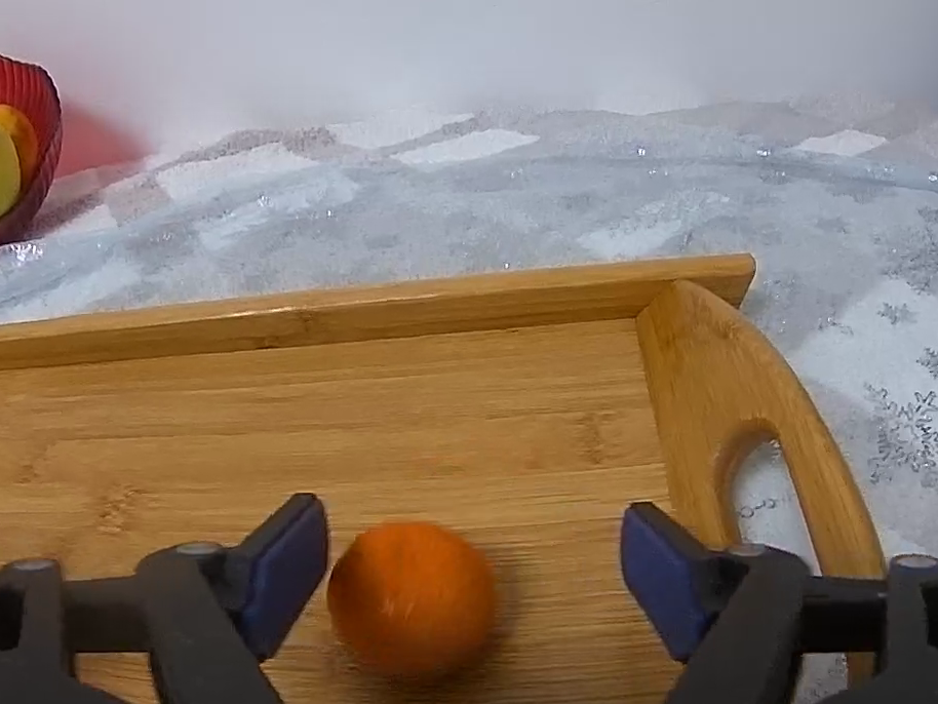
The real width of the large orange at (414, 591) is roughly 3.7 cm.
The direct distance between the wooden tray at (511, 409) and the large orange at (414, 591) works out to 8.9 cm.
